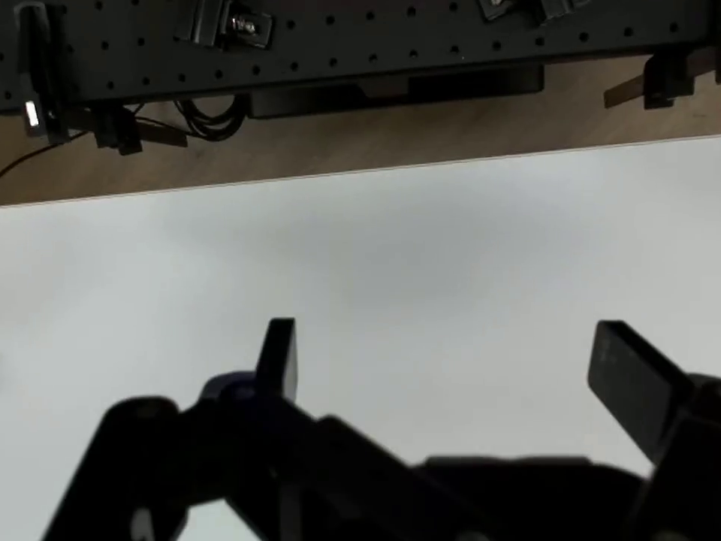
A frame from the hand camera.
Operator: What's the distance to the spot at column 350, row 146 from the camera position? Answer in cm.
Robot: about 125.4 cm
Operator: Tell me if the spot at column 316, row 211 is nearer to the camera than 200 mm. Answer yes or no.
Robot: no
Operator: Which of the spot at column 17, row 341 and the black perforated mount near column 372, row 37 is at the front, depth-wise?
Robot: the black perforated mount near column 372, row 37
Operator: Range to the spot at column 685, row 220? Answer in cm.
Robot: about 45.8 cm
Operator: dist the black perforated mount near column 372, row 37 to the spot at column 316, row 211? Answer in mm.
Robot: about 148 mm
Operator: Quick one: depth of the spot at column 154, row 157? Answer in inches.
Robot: about 51.2 in
